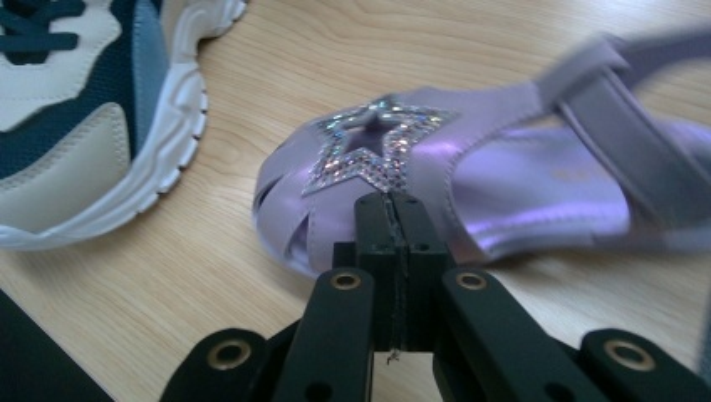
What distance is point 544,20 from the camera at, in inches? Number only. Answer: 7.8
Using depth, how far is point 302,59 from point 272,66, in inches? Number only. Answer: 0.7
Where in the image can you see a purple sandal? Answer: 468,180
